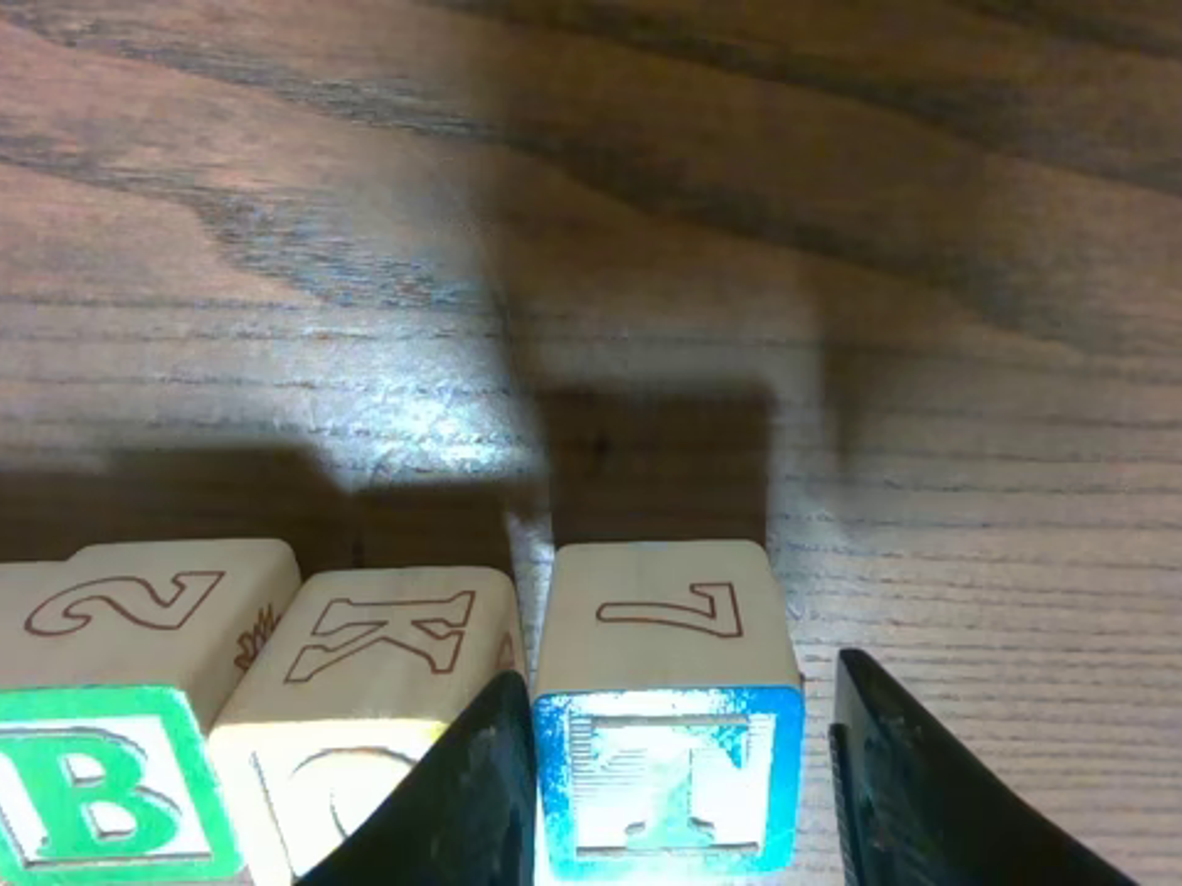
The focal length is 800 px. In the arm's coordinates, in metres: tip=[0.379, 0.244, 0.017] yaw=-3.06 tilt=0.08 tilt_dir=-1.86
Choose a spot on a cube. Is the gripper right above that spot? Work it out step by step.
Cube: pixel (671, 692)
Where the gripper would land: (657, 732)
Error right in the image ≈ 0.002 m
Error up in the image ≈ 0.010 m
Image right, in the arm's axes = (cos(yaw), sin(yaw)) = (cos(-3.06), sin(-3.06)) = (-0.997, -0.082)
Image up, in the arm's axes = (-sin(yaw), cos(yaw)) = (0.082, -0.997)
Move = error right × image right + error up × image up = 0.002 × (-0.997, -0.082) + 0.010 × (0.082, -0.997) = (-0.001, -0.010) m
Target = tip + move = (0.379, 0.244) + (-0.001, -0.010) = (0.378, 0.234) m
Length of the move = √((-0.001)² + (-0.010)²) = 0.010 m
Lined up (within 0.02 m)? 0.010 < 0.02, so yes
